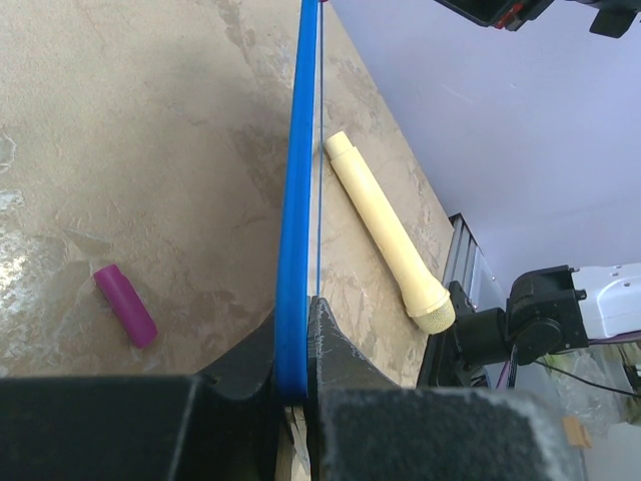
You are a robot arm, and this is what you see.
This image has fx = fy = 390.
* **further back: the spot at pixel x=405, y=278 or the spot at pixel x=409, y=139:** spot at pixel x=409, y=139
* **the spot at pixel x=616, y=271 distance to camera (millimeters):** 386
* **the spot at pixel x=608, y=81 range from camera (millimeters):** 538
